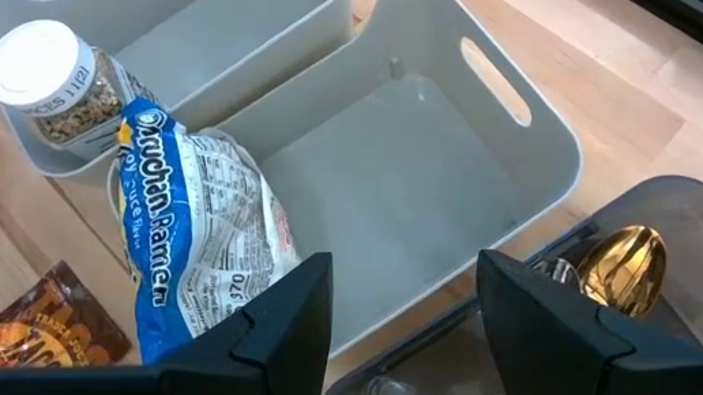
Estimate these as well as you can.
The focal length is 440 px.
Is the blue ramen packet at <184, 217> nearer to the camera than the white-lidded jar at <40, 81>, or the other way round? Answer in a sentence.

Looking at the white-lidded jar at <40, 81> and the blue ramen packet at <184, 217>, what sits nearer the lens is the blue ramen packet.

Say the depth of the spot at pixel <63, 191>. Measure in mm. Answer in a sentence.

Measured from the camera, the spot at pixel <63, 191> is 312 mm away.

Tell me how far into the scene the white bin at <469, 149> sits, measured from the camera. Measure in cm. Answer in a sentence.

Relative to the camera, the white bin at <469, 149> sits at a depth of 27.7 cm.

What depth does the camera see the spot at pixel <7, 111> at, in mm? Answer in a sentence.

The spot at pixel <7, 111> lies at roughly 235 mm from the camera.

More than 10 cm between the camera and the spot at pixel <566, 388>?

Nope

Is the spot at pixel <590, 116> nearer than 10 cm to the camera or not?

Nope

